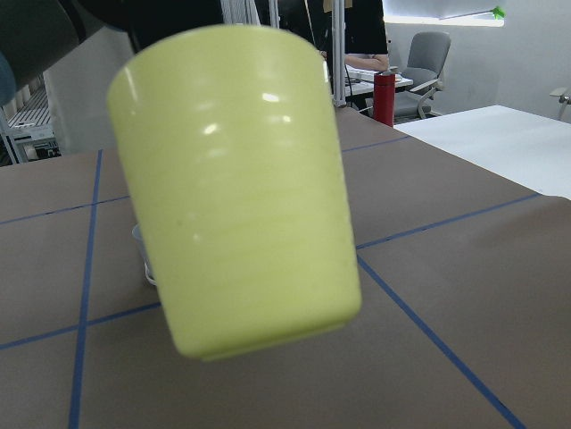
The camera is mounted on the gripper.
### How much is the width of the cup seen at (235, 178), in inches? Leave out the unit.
3.1

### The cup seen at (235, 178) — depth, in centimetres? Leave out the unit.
13.0

